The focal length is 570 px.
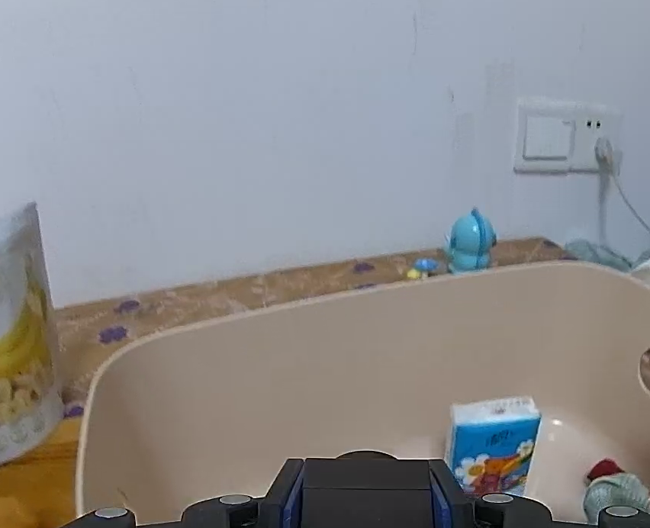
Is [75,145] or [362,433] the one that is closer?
[362,433]

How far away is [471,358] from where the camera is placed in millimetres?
326

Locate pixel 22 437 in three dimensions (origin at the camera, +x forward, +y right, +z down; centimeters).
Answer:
(34.9, -21.6, 11.5)

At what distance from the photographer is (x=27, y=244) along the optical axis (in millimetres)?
359

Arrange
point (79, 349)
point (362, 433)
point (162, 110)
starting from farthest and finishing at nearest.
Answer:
point (162, 110) → point (79, 349) → point (362, 433)

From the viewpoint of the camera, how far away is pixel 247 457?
0.974 ft

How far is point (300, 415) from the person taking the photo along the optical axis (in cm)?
30.0

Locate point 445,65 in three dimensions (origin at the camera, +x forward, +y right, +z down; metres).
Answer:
(0.587, 0.127, -0.220)

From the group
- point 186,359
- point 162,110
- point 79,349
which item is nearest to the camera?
point 186,359

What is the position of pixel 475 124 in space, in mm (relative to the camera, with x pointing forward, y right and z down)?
(623, 169, -162)

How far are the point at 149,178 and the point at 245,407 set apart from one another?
1.077 feet

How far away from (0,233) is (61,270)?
0.221 metres

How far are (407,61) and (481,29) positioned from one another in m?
0.097

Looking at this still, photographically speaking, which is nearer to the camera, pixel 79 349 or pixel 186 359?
pixel 186 359

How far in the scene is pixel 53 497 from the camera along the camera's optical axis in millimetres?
314

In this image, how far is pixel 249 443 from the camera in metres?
0.294

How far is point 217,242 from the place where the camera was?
1.926 ft

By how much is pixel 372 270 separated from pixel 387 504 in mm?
500

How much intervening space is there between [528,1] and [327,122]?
279mm

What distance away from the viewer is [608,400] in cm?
32.2

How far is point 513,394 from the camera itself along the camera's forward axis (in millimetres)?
345

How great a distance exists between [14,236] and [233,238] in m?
0.273
